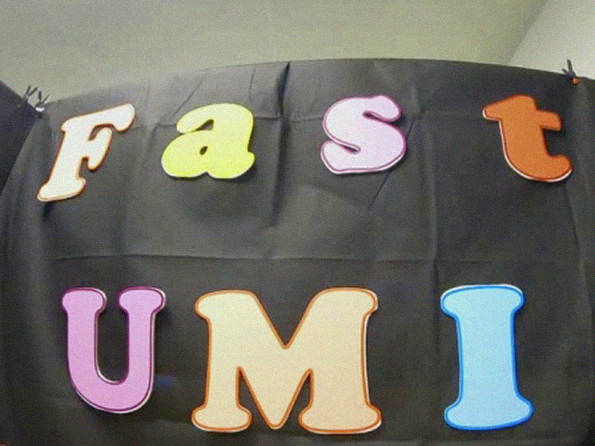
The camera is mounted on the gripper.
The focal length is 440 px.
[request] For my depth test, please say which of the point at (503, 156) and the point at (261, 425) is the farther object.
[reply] I'd go with the point at (503, 156).
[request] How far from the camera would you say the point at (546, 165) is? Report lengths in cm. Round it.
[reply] About 22 centimeters.
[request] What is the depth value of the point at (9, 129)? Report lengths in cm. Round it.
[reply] I'd estimate 31 centimeters.
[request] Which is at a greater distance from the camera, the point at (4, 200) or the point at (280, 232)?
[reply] The farther one is the point at (4, 200).
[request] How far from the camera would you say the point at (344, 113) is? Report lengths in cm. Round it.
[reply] 26 centimeters.
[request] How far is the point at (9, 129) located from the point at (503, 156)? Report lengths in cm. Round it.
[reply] 39 centimeters or so.
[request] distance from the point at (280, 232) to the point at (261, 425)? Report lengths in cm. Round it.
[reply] They're about 12 centimeters apart.
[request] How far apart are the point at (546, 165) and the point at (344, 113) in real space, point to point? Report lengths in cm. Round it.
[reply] My estimate is 13 centimeters.
